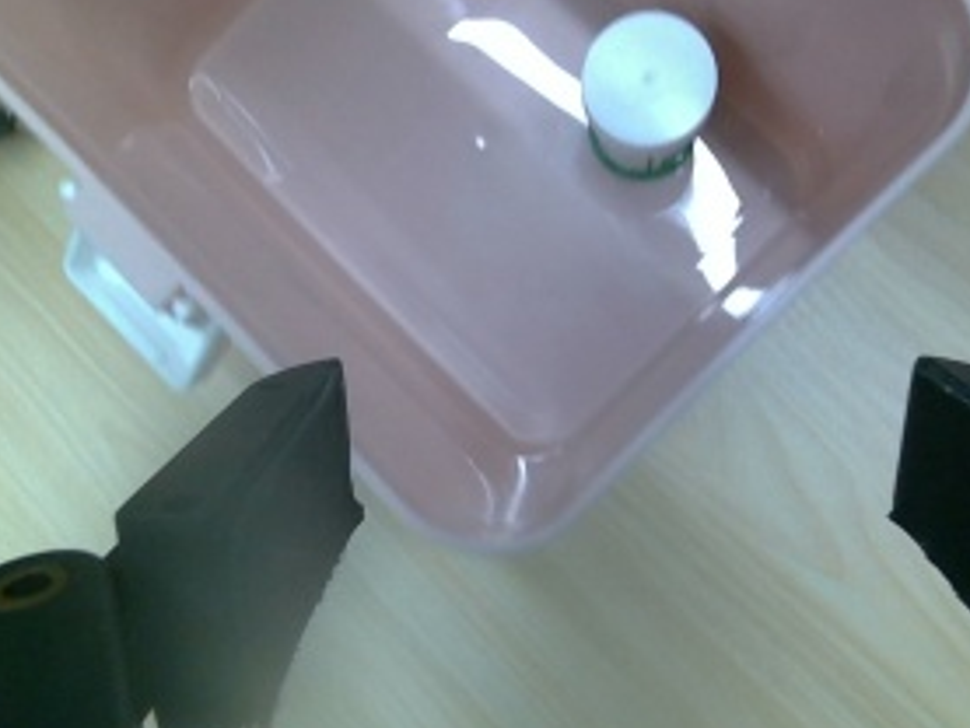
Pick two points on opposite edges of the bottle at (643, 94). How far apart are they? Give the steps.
Actual size ≈ 3.9 cm
Opposite edges: (583, 94), (716, 94)
Apparent size = 716 - 583 = 133 px
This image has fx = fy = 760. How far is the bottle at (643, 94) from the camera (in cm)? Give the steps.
Distance from the camera = focal length · actual size / apparent size = 760 · 3.9 / 133 = 22.3 cm
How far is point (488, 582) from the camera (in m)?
0.286
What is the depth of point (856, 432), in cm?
27.7
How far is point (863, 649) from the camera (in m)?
0.277
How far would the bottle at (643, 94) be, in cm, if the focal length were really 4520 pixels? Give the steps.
Distance from the camera = focal length · actual size / apparent size = 4520 · 3.9 / 133 = 132.5 cm
